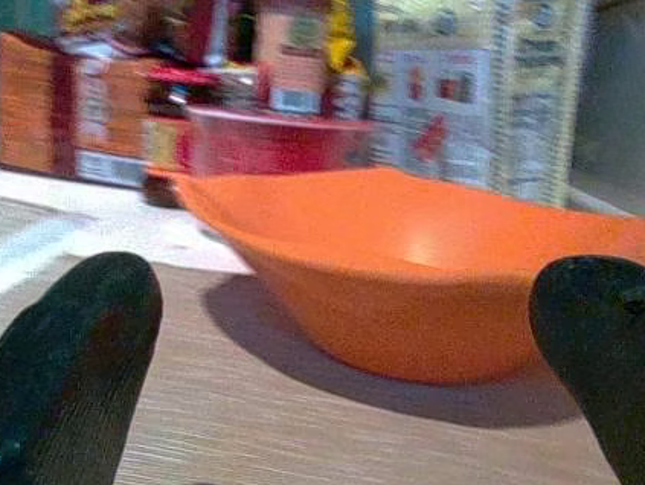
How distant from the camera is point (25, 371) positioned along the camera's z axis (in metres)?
0.065

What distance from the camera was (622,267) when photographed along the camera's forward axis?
87mm

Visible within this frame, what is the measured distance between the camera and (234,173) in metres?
0.369

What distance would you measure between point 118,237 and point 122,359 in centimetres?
30.1

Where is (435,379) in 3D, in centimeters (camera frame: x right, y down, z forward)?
(3.9, 4.7, 21.4)

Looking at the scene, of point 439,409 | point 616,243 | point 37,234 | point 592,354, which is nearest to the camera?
point 592,354

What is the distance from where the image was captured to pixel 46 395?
6.3 cm

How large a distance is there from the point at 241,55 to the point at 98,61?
0.115m

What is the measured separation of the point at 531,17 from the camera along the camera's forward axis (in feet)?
1.223

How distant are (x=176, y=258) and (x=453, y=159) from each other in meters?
0.193

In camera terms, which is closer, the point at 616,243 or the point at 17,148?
the point at 616,243

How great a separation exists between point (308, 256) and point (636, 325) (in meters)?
0.103

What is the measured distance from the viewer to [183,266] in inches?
12.80

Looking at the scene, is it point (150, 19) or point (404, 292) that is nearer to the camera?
point (404, 292)

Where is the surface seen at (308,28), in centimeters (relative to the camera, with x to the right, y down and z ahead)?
(-0.9, -13.6, 39.5)

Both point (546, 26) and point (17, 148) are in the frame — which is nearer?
point (546, 26)

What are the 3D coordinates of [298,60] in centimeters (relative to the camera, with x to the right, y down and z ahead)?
(-1.6, -11.7, 39.8)

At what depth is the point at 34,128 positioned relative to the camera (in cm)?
51.7

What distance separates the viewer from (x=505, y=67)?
0.377m

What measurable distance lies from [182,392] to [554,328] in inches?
5.19

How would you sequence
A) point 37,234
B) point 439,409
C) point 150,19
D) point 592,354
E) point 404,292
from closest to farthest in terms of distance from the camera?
point 592,354 → point 404,292 → point 439,409 → point 37,234 → point 150,19

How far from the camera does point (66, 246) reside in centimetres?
33.5

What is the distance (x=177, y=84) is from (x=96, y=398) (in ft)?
1.328
